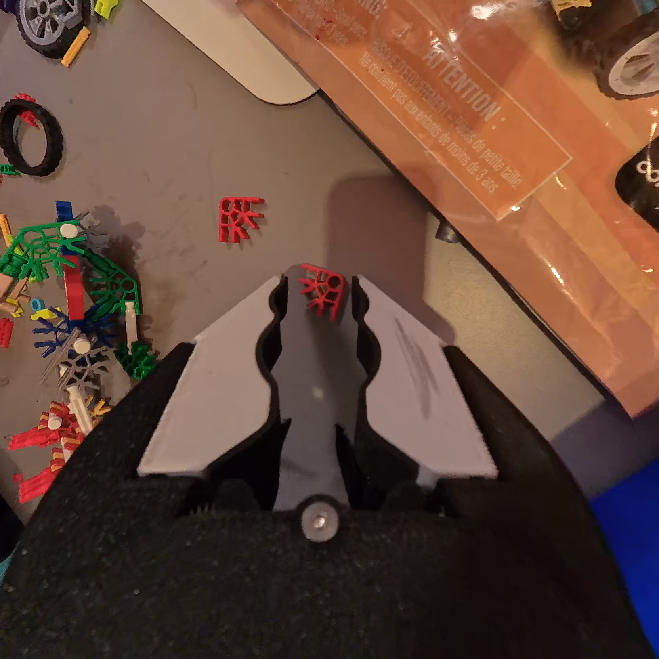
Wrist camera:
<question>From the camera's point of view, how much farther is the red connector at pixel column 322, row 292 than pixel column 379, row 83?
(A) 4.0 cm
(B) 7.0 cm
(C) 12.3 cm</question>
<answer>A</answer>
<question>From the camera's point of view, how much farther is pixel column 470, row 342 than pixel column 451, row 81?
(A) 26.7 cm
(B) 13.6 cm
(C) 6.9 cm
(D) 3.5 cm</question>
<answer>D</answer>
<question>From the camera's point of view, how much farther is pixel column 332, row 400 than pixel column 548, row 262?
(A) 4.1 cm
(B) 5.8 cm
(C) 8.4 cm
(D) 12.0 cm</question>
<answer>B</answer>
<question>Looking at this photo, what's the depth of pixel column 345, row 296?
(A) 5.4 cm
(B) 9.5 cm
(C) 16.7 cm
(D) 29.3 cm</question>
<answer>C</answer>
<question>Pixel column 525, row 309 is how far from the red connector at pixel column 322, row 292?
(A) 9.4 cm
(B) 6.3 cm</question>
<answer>A</answer>
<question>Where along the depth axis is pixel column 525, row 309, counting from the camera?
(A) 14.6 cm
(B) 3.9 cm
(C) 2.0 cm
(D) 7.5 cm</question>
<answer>A</answer>
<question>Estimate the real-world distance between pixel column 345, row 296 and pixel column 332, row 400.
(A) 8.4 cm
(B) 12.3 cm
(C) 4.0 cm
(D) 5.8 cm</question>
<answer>D</answer>
